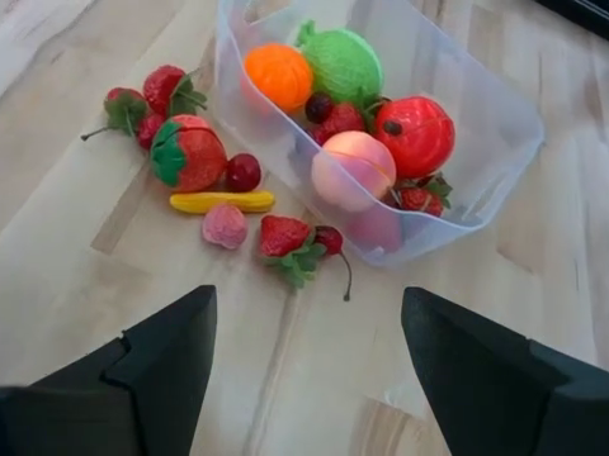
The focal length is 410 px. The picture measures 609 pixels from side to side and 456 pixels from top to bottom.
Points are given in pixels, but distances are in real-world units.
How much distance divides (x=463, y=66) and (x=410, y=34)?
6.4 cm

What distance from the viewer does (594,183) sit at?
421mm

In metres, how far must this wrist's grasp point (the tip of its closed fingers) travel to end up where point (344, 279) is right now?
0.163

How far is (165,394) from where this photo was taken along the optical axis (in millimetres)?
67

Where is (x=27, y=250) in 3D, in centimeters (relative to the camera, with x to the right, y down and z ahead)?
(-15.1, 1.2, 21.1)

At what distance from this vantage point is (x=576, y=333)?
0.323 metres

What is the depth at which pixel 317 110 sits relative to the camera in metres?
0.305

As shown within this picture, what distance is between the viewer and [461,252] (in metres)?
0.318

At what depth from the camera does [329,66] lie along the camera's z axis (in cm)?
30.4

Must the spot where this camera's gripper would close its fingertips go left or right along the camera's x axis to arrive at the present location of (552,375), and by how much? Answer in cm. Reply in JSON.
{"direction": "right", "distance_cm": 3.6}

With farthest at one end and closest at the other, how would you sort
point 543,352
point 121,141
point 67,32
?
point 67,32
point 121,141
point 543,352

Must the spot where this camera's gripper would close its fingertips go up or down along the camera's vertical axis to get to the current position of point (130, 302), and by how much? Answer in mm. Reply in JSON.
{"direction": "down", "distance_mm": 21}

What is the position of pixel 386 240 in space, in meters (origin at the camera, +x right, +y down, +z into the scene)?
(0.050, 0.007, 0.258)

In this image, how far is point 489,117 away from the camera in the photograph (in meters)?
0.412

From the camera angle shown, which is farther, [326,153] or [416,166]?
[416,166]

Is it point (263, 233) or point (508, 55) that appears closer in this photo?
point (263, 233)

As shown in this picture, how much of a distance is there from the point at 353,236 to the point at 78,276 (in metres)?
0.168

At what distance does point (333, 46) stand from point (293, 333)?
21.0 cm

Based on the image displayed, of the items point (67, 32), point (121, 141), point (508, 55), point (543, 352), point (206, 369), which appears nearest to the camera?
point (543, 352)

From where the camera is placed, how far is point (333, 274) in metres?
0.270

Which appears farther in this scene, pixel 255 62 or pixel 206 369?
pixel 255 62

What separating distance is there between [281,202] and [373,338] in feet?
0.352

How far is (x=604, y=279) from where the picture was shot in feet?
1.187

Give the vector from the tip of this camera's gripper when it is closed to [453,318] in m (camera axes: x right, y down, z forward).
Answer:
(0.029, -0.001, -0.023)

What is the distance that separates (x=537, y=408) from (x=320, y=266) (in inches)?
8.17

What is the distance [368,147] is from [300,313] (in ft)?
0.370

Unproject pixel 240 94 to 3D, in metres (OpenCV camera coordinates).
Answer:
(-0.042, -0.086, 0.263)
